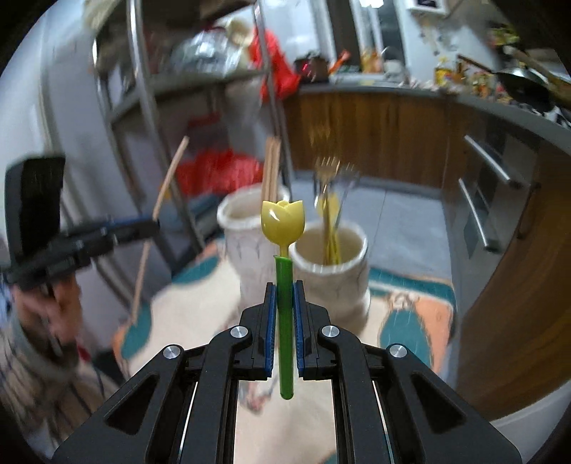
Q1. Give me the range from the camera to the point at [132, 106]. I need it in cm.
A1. Maybe 43.3 centimeters.

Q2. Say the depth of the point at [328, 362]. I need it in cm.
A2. Its depth is about 6.8 centimeters.

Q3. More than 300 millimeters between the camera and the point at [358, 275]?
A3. No

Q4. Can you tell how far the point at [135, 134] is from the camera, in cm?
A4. Somewhere near 63.9 centimeters.

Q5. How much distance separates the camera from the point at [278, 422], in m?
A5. That's 0.175 meters.

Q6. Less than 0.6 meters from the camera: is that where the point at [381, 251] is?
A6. No

